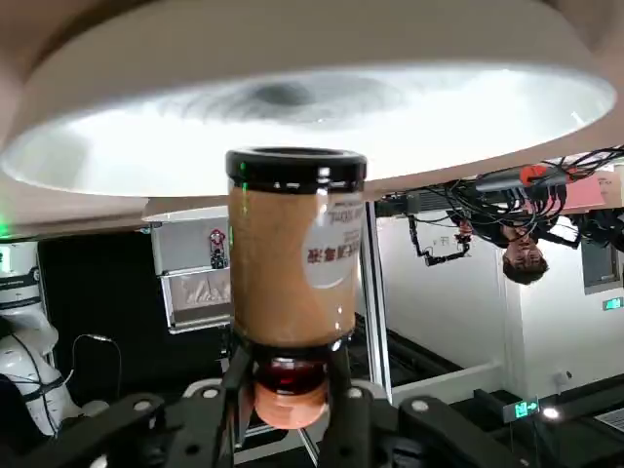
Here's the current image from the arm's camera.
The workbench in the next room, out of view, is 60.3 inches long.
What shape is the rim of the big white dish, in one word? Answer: Round
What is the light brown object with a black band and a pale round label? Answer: It is a bottle or jar of a light brown drink.
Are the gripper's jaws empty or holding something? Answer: The gripper's jaws are holding something.
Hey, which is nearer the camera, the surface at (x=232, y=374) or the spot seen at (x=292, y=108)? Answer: surface at (x=232, y=374)
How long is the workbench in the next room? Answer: The workbench in the next room is 60.3 inches long.
